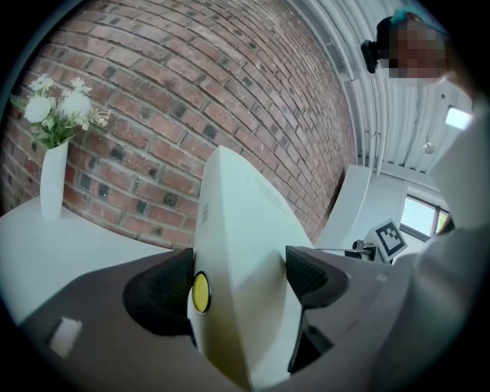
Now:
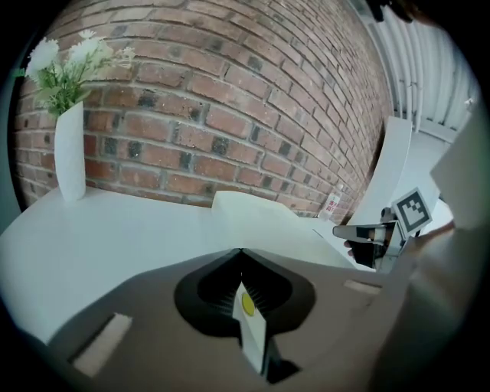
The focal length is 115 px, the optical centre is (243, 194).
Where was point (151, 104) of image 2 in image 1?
[120, 158]
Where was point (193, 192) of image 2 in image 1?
[145, 232]
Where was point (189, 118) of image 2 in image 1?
[148, 175]
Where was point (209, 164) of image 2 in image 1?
[160, 213]
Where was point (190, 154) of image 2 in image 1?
[145, 203]
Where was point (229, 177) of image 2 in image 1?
[176, 224]
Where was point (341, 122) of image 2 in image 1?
[291, 177]
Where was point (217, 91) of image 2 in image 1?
[172, 156]
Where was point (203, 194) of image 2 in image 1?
[153, 235]
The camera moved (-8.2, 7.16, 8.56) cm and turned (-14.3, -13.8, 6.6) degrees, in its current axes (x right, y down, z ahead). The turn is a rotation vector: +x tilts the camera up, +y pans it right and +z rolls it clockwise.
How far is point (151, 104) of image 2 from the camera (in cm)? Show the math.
In image 1: (120, 158)
Lens distortion: too large to triangulate
Depth by eye ≈ 16.6 cm
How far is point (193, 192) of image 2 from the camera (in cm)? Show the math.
In image 1: (145, 232)
Lens distortion: too large to triangulate
Depth by eye ≈ 29.2 cm
